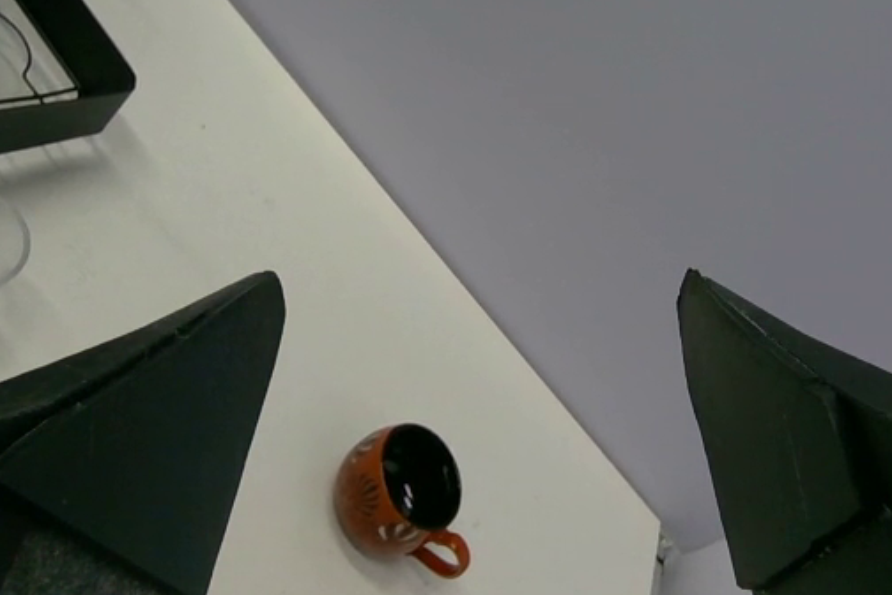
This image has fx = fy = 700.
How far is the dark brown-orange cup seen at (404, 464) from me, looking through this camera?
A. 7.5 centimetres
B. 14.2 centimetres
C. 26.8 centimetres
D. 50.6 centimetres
D
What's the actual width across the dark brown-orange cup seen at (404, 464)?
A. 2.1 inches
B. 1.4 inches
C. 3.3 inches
C
